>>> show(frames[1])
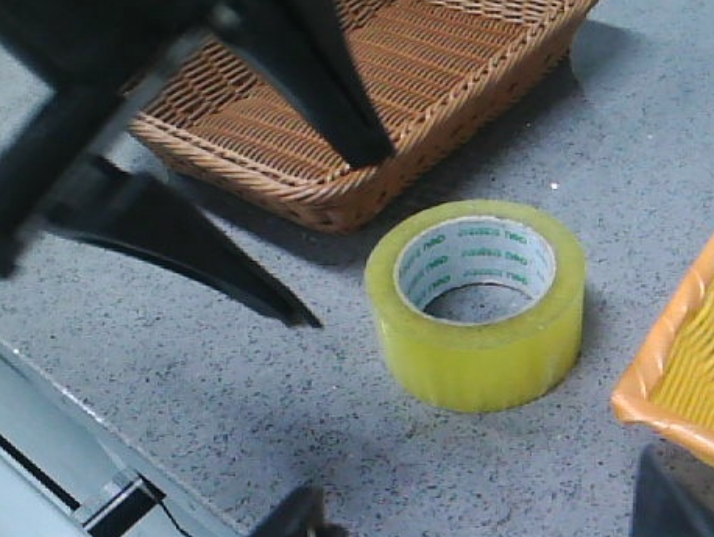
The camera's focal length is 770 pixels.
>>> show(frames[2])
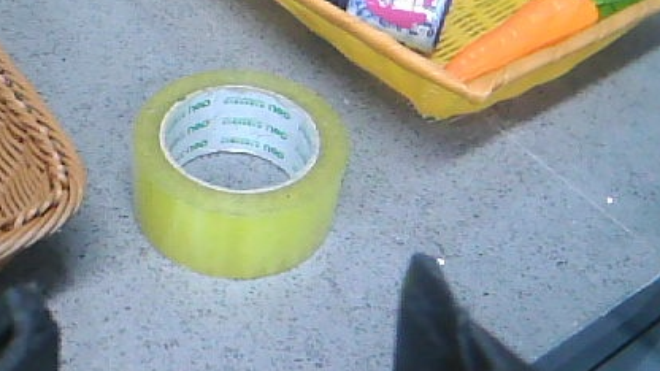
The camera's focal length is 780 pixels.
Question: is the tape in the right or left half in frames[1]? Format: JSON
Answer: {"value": "right"}

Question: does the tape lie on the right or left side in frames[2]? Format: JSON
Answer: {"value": "left"}

